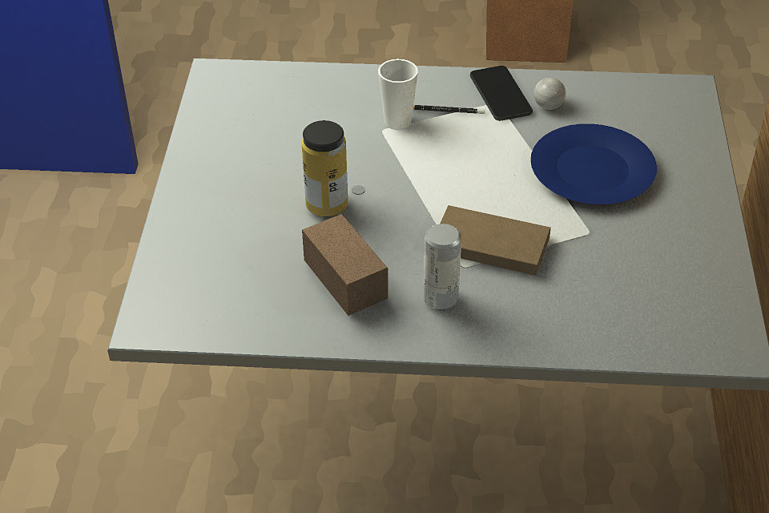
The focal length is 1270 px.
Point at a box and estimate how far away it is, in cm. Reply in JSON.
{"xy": [345, 264], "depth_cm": 187.9}
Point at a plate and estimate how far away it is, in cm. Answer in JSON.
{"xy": [593, 163], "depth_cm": 213.5}
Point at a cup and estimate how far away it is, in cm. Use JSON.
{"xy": [397, 92], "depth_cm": 214.4}
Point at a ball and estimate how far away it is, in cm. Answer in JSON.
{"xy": [549, 93], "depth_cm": 221.1}
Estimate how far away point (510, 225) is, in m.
1.998
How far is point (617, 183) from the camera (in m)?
2.098
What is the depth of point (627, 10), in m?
3.855
